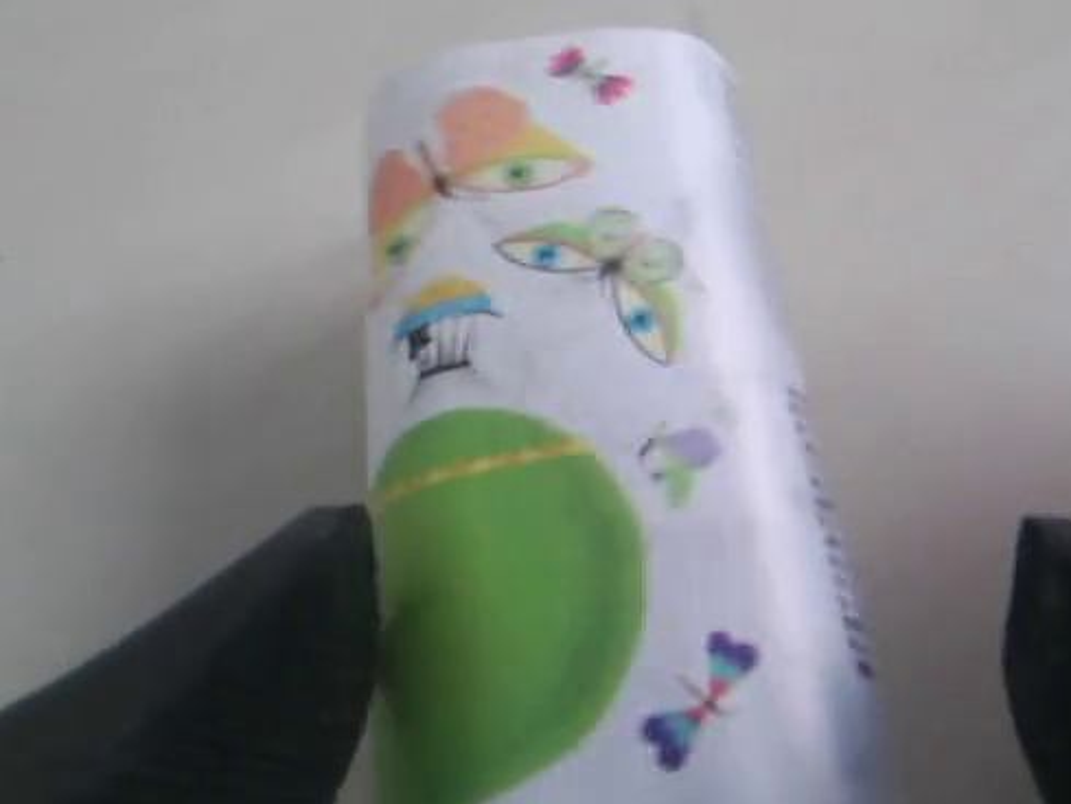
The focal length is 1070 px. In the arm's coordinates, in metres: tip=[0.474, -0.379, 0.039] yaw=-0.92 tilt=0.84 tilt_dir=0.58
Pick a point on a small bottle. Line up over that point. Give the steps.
Small bottle: at (594, 461)
Going straight down, the gripper lands at: (711, 590)
Gap right in the picture ≈ -0.014 m
Gap up in the picture ≈ 0.015 m
Picture right, in the arm's axes = (cos(yaw), sin(yaw)) = (cos(-0.92), sin(-0.92)) = (0.606, -0.796)
Picture up, in the arm's axes = (-sin(yaw), cos(yaw)) = (0.796, 0.606)
Move = gap right * picture right + gap up * picture up = -0.014 * (0.606, -0.796) + 0.015 * (0.796, 0.606) = (0.003, 0.020) m
Goal = tip + move = (0.474, -0.379) + (0.003, 0.020) = (0.477, -0.359) m
Length of the move = sqrt(0.003^2 + 0.020^2) = 0.02022 m
Lined up to begin with (within 0.02 m)? 0.02022 >= 0.02, so no
